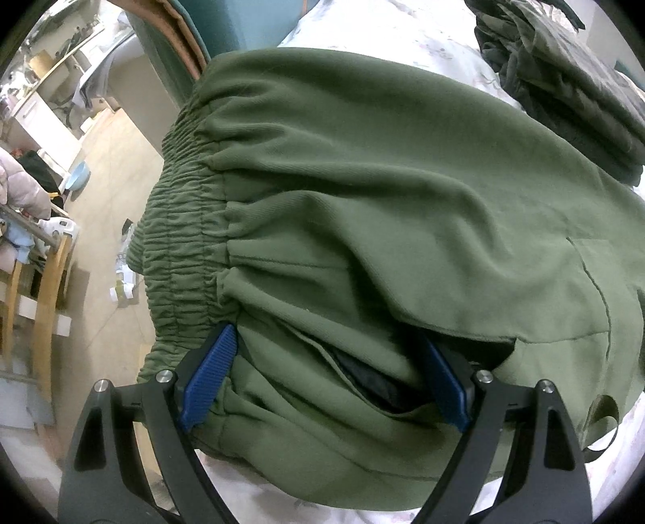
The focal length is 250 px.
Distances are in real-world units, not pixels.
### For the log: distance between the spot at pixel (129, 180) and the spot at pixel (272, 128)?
approx. 122.7cm

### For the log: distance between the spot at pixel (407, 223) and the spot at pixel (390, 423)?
approx. 8.4cm

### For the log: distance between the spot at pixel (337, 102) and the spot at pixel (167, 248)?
approx. 10.3cm

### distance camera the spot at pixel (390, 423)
approx. 8.6cm

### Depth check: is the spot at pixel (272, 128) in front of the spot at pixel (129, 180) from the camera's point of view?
yes

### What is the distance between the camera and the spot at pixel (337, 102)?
approx. 10.0cm

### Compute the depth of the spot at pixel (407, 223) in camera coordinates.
approx. 9.4cm

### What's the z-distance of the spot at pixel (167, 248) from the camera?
approx. 9.6cm

